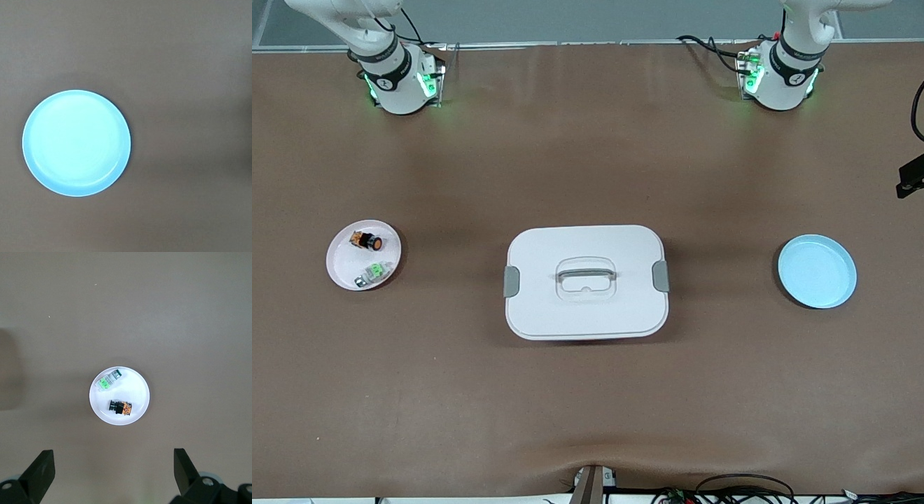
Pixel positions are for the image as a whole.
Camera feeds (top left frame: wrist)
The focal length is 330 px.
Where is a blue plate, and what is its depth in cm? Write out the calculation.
Pixel: (77, 144)
Opposite edges: (38, 105), (115, 181)
Apparent size = sqrt((115 - 38)^2 + (181 - 105)^2) = 108 px
True size: about 18.7 cm
Distance from the camera = focal length * true size / apparent size = 330 * 18.7 / 108 = 57.1 cm
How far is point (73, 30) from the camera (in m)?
0.541
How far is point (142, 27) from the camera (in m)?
0.539
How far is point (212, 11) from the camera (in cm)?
53.2
